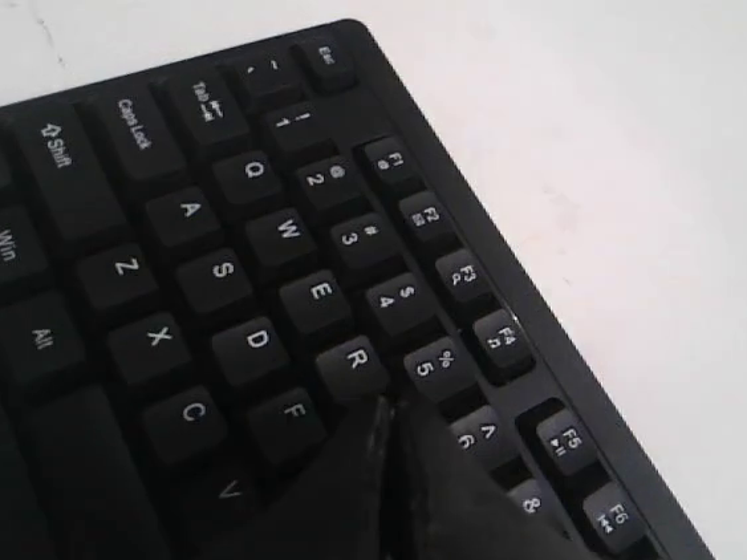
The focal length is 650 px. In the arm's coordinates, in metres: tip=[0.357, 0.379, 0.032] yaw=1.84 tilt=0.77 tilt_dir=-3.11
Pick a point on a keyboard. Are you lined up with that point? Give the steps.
Keyboard: at (224, 246)
Spot straight below the gripper: (359, 488)
Error right in the picture ≈ -0.034 m
Error up in the picture ≈ 0.056 m
Picture right, in the arm's axes = (cos(yaw), sin(yaw)) = (cos(1.84), sin(1.84)) = (-0.266, 0.964)
Picture up, in the arm's axes = (-sin(yaw), cos(yaw)) = (-0.964, -0.266)
Move = error right · picture right + error up · picture up = -0.034 · (-0.266, 0.964) + 0.056 · (-0.964, -0.266) = (-0.045, -0.048) m
Target = tip + move = (0.357, 0.379) + (-0.045, -0.048) = (0.312, 0.331) m
Distance to move = √((-0.045)² + (-0.048)²) = 0.066 m
Lined up (within 0.02 m)? 0.066 ≥ 0.02, so no
